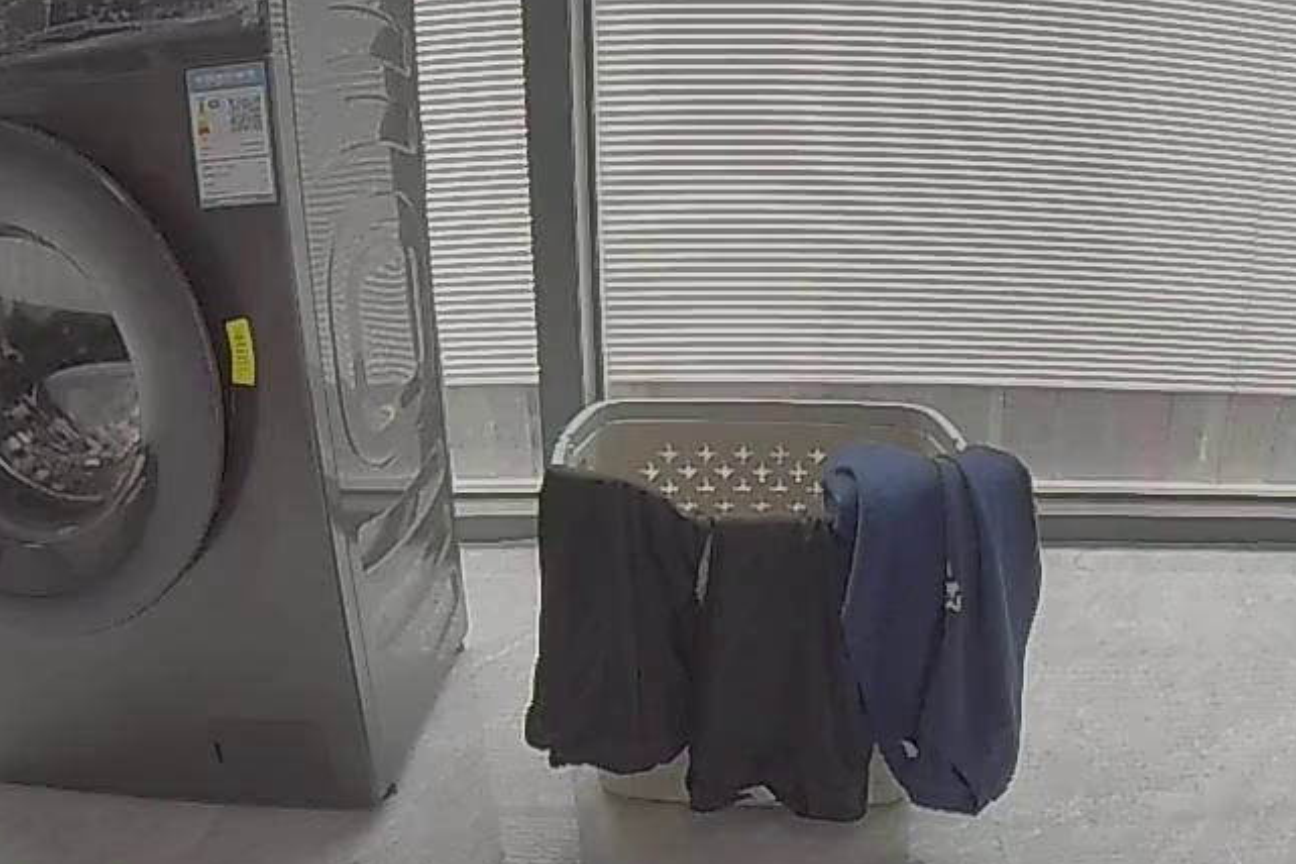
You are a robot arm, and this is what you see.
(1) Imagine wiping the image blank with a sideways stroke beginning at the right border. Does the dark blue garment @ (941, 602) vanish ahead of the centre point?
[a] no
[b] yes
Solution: [b] yes
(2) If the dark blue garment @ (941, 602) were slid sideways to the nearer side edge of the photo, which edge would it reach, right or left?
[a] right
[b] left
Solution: [a] right
